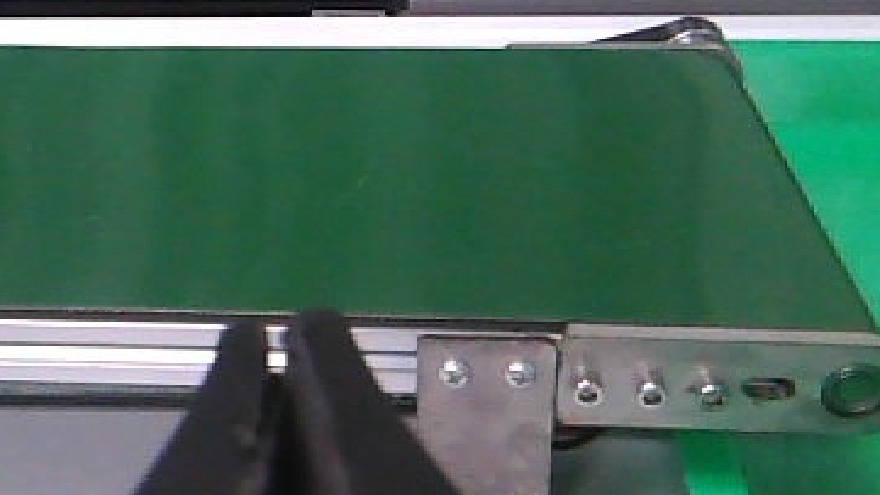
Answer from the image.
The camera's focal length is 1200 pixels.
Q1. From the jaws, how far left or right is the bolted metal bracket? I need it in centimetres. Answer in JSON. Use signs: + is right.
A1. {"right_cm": 4.7}

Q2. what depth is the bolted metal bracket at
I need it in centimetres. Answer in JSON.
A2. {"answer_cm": 29.3}

